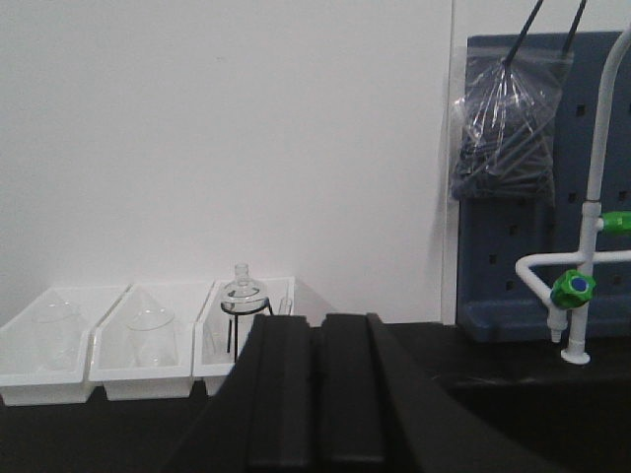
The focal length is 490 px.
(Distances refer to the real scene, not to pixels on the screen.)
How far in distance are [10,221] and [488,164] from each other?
858 mm

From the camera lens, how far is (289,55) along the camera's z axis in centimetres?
83.7

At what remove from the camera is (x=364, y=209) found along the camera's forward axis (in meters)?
0.91

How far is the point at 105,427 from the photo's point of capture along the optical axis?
717 millimetres

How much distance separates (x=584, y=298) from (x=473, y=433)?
0.58 m

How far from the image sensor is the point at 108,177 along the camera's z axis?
2.908 feet

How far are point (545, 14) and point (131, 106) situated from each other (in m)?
0.73

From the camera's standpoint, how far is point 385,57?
844 millimetres

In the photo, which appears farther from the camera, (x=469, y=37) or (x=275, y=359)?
(x=469, y=37)

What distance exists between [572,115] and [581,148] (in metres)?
0.06

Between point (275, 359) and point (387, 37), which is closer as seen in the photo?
point (275, 359)

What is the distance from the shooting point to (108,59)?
830 mm

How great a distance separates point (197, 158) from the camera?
880mm

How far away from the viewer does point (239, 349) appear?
77.5cm

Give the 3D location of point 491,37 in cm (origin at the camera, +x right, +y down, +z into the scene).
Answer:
(29.5, -30.9, 82.4)

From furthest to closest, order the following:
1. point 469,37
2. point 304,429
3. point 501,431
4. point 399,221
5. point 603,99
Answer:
point 399,221 > point 469,37 > point 501,431 > point 603,99 > point 304,429

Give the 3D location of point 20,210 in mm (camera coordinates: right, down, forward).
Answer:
(-541, -20, 899)

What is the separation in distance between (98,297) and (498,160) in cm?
76.9

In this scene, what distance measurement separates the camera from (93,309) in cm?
93.4

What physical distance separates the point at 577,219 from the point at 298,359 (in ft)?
3.03

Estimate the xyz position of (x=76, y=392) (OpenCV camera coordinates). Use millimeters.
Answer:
(-373, 268, 766)

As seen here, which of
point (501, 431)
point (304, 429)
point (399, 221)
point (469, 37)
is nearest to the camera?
point (304, 429)
